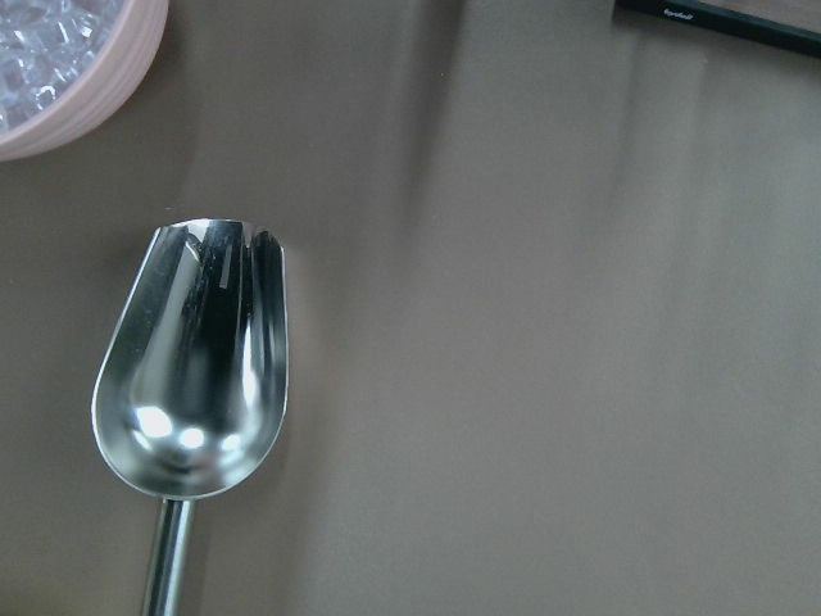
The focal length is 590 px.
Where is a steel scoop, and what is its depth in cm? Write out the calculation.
Location: (193, 371)
Opposite edges: (97, 381), (270, 448)
Size in pixels = sqrt((270 - 97)^2 + (448 - 381)^2) = 186 px
Real size: about 9.5 cm
Distance = focal length * real size / size in pixels = 590 * 9.5 / 186 = 30.1 cm
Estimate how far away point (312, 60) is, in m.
0.33
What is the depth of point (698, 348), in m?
0.33
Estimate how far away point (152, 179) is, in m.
0.33
